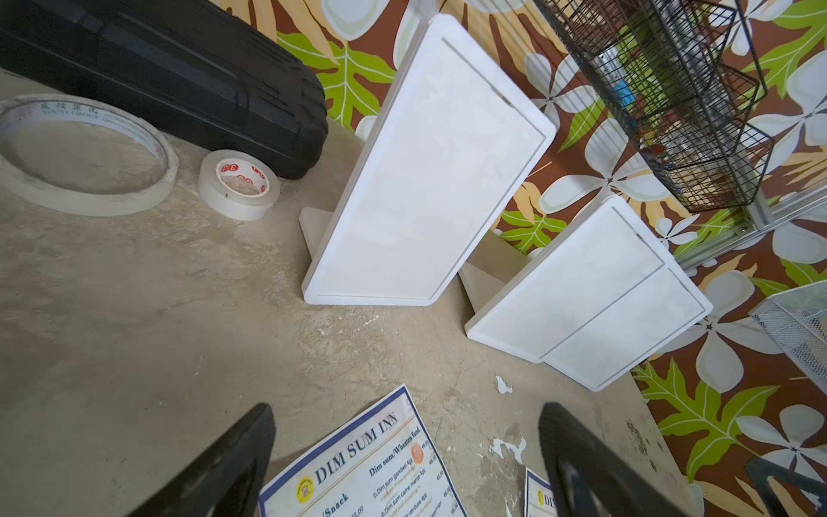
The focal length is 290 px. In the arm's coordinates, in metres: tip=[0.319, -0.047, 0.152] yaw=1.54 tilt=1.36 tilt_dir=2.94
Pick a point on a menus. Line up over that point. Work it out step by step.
Menus: pixel (371, 471)
Where the gripper would land: (266, 495)
Error right in the image ≈ 0.070 m
Error up in the image ≈ 0.021 m
Image right, in the arm's axes = (cos(yaw), sin(yaw)) = (cos(1.54), sin(1.54)) = (0.031, 1.000)
Image up, in the arm's axes = (-sin(yaw), cos(yaw)) = (-1.000, 0.031)
Move = error right × image right + error up × image up = 0.070 × (0.031, 1.000) + 0.021 × (-1.000, 0.031) = (-0.019, 0.071) m
Target = tip + move = (0.319, -0.047) + (-0.019, 0.071) = (0.300, 0.024) m
Length of the move = √((-0.019)² + 0.071²) = 0.073 m
Lined up before the move (within 0.02 m)? 0.073 ≥ 0.02, so no
